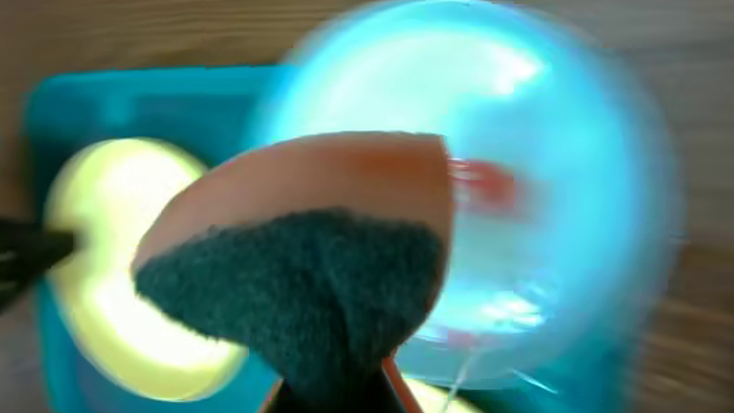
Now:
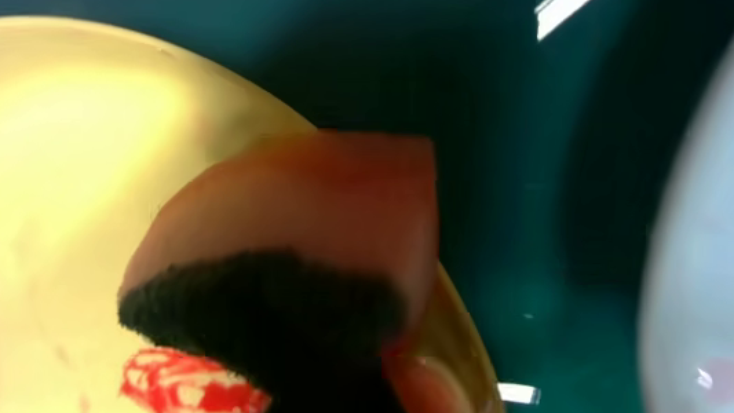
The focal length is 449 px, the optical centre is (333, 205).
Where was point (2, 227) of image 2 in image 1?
[121, 200]
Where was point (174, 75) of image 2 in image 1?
[176, 151]
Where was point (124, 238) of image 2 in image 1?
[159, 205]
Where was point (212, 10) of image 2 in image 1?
[190, 132]
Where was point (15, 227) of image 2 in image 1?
[126, 200]
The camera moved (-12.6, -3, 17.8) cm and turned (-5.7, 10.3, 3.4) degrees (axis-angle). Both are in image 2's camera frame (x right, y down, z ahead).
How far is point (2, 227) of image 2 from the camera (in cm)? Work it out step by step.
Match in image 1: (121, 200)
Lens distortion: small
With the camera's turn undone = (121, 200) rotated by (5.7, -10.3, -3.4) degrees = (9, 169)
Shift in y = 169 − 227 = -58 px
Pixels from centre = 169 − 205 = -36 px
Depth = (focal length × move down − pixels from centre × move ahead) ÷ shift = (449 × (-3) − (-36) × 17.8) ÷ (-58) = (-1347 − (-640.8)) ÷ (-58) = -706.2 ÷ (-58) = 12.2 cm
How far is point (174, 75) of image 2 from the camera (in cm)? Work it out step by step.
Match in image 1: (176, 151)
Lens distortion: small
With the camera's turn undone = (176, 151) rotated by (5.7, -10.3, -3.4) degrees = (70, 111)
Shift in x = 70 − 174 = -104 px
Pixels from centre = 70 − 333 = -263 px
Depth = (focal length × move right − pixels from centre × move ahead) ÷ shift = (449 × (-12.6) − (-263) × 17.8) ÷ (-104) = (-5657.4 − (-4681.4)) ÷ (-104) = -976 ÷ (-104) = 9.4 cm
